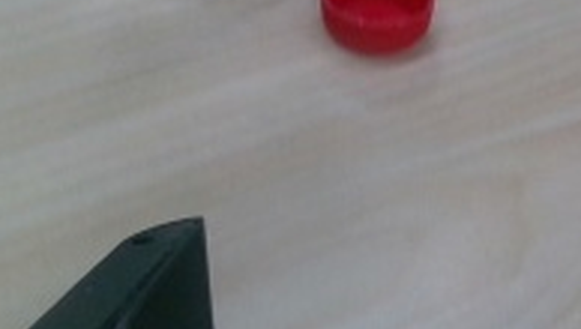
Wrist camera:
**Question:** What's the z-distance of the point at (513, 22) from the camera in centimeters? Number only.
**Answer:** 19.4

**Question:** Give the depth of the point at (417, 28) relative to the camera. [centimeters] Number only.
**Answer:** 18.2

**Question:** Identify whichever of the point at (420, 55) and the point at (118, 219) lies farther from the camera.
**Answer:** point at (420, 55)

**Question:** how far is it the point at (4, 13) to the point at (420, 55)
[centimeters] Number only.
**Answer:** 12.0

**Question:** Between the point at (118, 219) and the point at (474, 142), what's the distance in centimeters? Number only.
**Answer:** 9.0

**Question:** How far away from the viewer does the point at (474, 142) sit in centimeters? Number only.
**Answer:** 16.6

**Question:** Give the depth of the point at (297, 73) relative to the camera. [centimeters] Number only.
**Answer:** 18.3

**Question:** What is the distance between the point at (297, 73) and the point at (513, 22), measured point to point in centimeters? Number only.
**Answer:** 6.9

